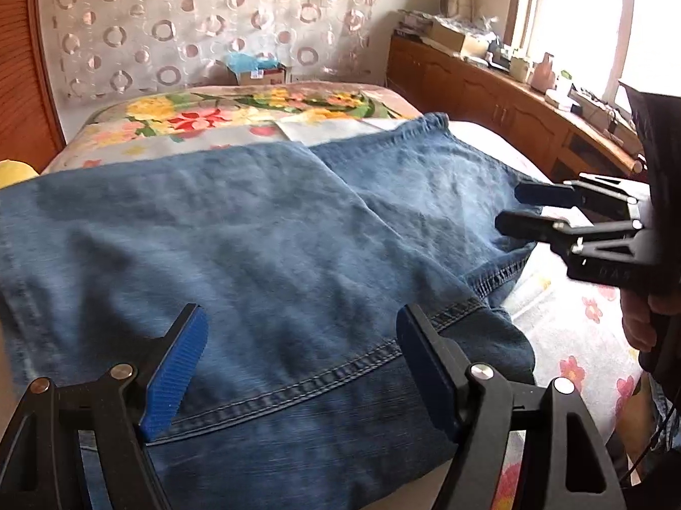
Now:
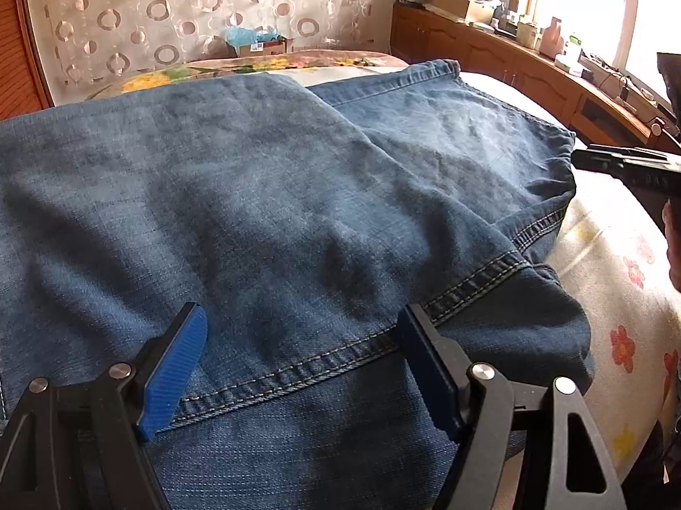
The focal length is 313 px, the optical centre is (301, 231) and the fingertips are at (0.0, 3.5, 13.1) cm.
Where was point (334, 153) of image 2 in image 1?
[338, 216]
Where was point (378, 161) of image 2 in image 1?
[372, 224]
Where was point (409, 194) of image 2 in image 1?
[396, 252]
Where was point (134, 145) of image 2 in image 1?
[177, 202]
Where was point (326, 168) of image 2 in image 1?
[332, 230]
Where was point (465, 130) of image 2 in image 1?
[448, 187]
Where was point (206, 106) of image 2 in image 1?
[236, 172]
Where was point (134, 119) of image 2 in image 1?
[176, 179]
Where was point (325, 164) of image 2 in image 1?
[331, 226]
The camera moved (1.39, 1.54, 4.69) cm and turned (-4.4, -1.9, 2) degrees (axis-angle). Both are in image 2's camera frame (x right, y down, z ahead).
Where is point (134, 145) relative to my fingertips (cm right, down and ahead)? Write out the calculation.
Same point in image 1: (177, 202)
Lens distortion: too large to triangulate
Depth by eye ≈ 13.9 cm
Right of the camera ≈ -8.6 cm
Down from the camera ≈ -4.4 cm
From the fingertips = (right, down, depth) − fingertips = (-8.6, -4.4, 13.9) − (0.0, 3.5, 13.1) = (-8.6, -7.9, 0.8) cm
Is that point where the fingertips would close? no
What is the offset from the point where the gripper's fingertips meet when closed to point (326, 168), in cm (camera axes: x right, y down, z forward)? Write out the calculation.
Same point in image 1: (332, 230)
Lens distortion: small
Without the rotation = (332, 230) rotated by (4.4, 1.9, -2) degrees = (342, 205)
Disparity in y = 205 − 168 = 37 px
Pixels from centre = 205 − 231 = -26 px
Depth = (focal length × move down − pixels from centre × move ahead) ÷ disparity = (313 × 1.54 − (-26) × 4.69) ÷ 37 = (482.02 − (-121.94)) ÷ 37 = 603.96 ÷ 37 = 16.3 cm
Right of the camera = (x − centre x) × depth ÷ focal length = (326 − 301) × 16.3 ÷ 313 = 1.3 cm
Down from the camera = (y − centre y) × depth ÷ focal length = (168 − 231) × 16.3 ÷ 313 = -3.3 cm
From the fingertips = (right, down, depth) − fingertips = (1.3, -3.3, 16.3) − (0.0, 3.5, 13.1) = (1.3, -6.8, 3.2) cm
Is that point where the fingertips would close? no
